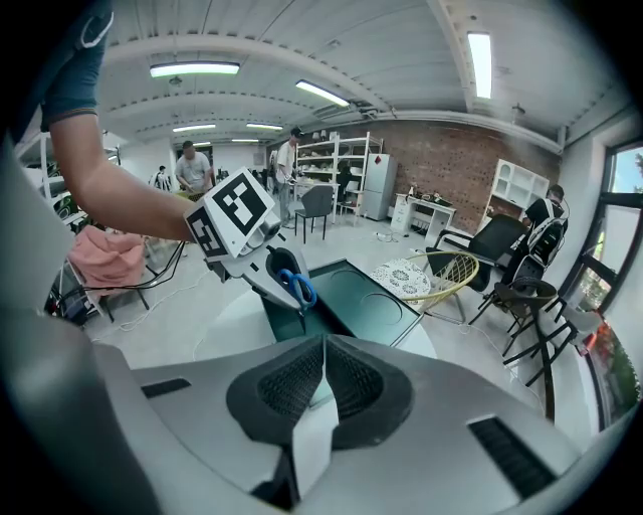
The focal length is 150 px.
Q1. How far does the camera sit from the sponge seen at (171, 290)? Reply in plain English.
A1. I don't see the sponge anywhere in the frame.

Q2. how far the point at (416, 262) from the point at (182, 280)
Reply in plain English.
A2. In the real scene, the point at (416, 262) and the point at (182, 280) are separated by 3.40 meters, point to point.

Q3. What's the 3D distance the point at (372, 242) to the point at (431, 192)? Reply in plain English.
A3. The distance separating the point at (372, 242) and the point at (431, 192) is roughly 2.32 meters.

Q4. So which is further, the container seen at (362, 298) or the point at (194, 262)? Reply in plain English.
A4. In terms of distance to the camera, between the container seen at (362, 298) and the point at (194, 262) the larger belongs to the point at (194, 262).

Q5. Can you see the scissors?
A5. yes

